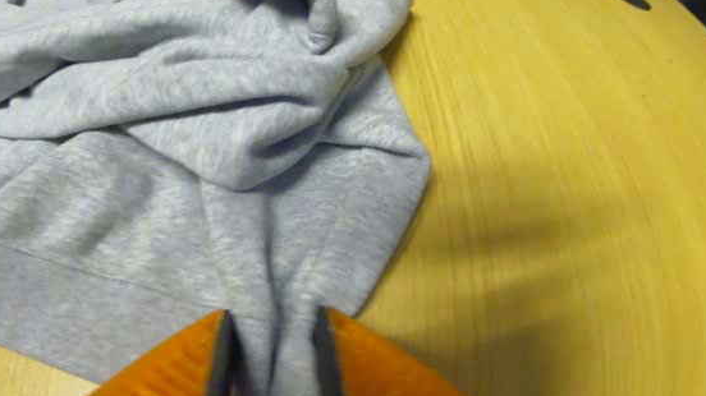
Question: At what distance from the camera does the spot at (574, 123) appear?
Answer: Maybe 9.2 inches.

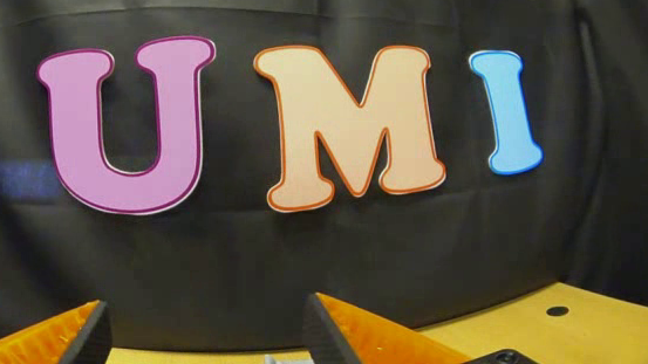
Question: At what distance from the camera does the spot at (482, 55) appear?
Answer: Maybe 28.4 inches.

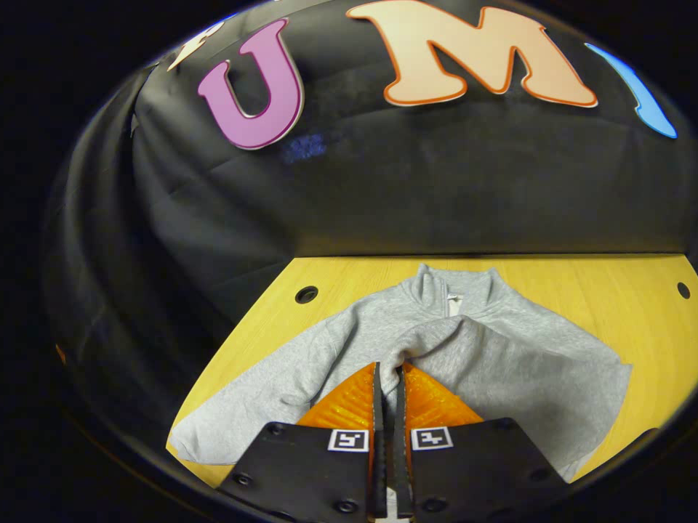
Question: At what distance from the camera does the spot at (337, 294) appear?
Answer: Maybe 18.6 inches.

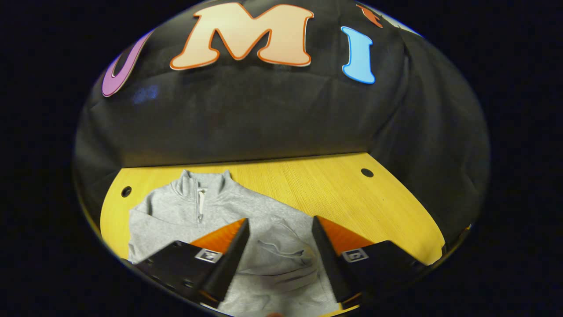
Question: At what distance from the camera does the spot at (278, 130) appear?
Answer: Maybe 15.0 inches.

